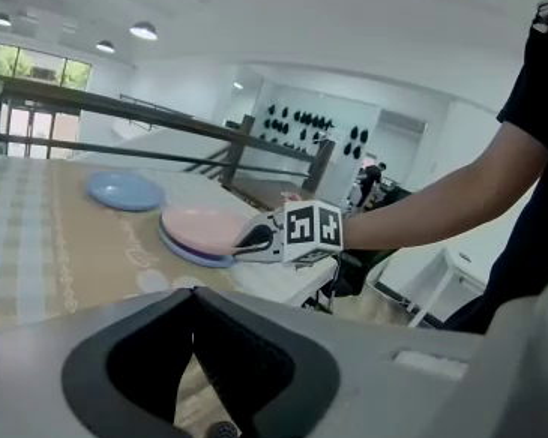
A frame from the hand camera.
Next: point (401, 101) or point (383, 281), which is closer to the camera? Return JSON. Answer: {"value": "point (383, 281)"}
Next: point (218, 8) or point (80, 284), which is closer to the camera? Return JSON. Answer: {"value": "point (80, 284)"}
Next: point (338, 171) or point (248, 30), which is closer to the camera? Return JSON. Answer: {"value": "point (248, 30)"}
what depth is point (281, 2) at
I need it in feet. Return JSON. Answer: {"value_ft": 9.3}
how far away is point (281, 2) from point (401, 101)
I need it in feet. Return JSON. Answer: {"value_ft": 8.8}
